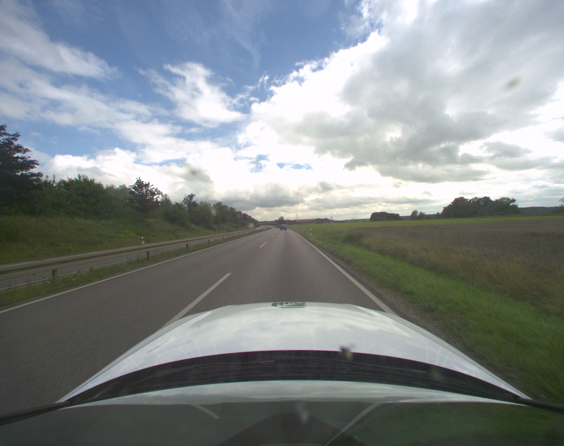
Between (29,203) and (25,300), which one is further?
(29,203)

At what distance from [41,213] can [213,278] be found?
33985 mm

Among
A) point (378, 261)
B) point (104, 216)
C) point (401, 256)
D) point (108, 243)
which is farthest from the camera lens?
point (104, 216)

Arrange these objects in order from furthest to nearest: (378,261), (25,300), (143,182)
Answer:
1. (143,182)
2. (378,261)
3. (25,300)

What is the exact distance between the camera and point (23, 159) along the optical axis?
17.0 metres

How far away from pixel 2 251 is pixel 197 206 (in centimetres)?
4708

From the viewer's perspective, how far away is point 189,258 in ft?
33.4

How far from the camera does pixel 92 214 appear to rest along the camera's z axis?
101 ft

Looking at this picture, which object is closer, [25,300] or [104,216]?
[25,300]

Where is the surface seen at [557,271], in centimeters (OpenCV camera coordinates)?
(652, 118, 507)

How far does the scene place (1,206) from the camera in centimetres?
1497

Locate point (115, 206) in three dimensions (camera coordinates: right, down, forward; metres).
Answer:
(-28.86, -2.59, 35.66)

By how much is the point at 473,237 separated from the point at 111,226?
1482 inches

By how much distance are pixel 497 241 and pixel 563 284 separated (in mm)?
7162

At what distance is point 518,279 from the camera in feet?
16.6

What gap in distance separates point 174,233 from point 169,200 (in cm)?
1143

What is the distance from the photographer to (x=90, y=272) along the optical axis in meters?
7.69

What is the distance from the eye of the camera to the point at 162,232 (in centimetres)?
3693

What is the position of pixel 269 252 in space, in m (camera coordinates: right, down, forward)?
(-0.90, 1.64, 11.20)

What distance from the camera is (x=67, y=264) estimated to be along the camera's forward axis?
238 inches

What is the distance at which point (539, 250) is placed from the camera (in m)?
7.10

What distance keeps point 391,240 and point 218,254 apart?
30.2 feet

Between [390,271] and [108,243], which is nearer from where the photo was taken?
[390,271]
